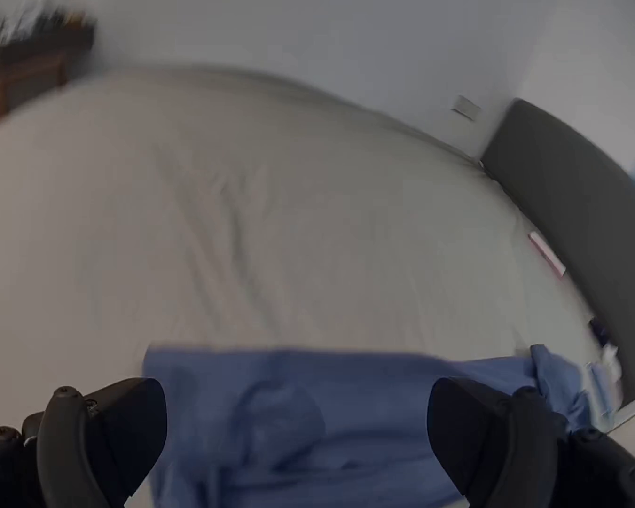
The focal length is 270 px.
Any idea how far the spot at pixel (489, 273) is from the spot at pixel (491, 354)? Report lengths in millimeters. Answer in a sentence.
Taking depth into account, the spot at pixel (489, 273) and the spot at pixel (491, 354) are 198 mm apart.
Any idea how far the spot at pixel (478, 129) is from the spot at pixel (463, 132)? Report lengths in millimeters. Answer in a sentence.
Taking depth into account, the spot at pixel (478, 129) and the spot at pixel (463, 132) are 109 mm apart.
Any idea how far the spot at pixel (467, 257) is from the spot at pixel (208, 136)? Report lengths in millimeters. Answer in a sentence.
Taking depth into account, the spot at pixel (467, 257) and the spot at pixel (208, 136) are 521 mm apart.
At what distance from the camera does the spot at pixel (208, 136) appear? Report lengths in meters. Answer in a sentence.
The estimated depth of the spot at pixel (208, 136) from the camera is 0.418 m.
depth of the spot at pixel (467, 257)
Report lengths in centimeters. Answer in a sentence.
Looking through the camera, the spot at pixel (467, 257) is about 45.3 cm away.
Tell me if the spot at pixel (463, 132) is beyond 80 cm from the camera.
yes
